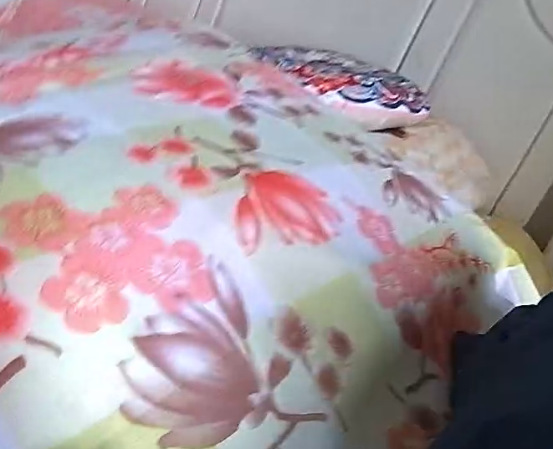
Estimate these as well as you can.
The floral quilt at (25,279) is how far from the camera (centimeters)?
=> 14.6
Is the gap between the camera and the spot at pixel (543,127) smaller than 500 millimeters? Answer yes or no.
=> No.
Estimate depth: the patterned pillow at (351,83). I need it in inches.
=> 30.1
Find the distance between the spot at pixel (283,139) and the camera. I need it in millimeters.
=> 282
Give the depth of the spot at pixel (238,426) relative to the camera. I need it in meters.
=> 0.156
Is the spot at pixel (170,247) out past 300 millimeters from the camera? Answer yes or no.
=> No.
